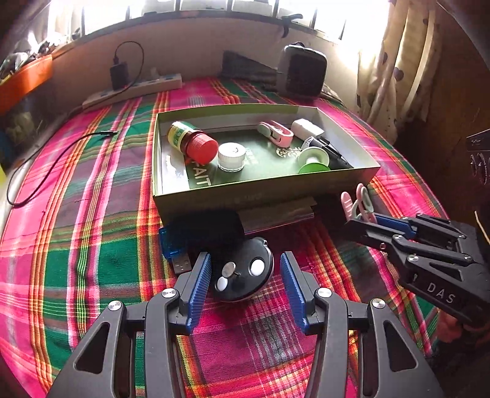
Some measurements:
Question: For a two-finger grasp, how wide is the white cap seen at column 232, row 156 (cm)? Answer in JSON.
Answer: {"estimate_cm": 2.7}

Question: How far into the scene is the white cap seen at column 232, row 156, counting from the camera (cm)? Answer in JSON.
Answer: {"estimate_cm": 17.1}

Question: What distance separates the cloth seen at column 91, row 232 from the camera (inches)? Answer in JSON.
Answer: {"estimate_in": 5.0}

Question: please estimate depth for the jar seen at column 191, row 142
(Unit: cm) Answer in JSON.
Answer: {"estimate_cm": 16.9}

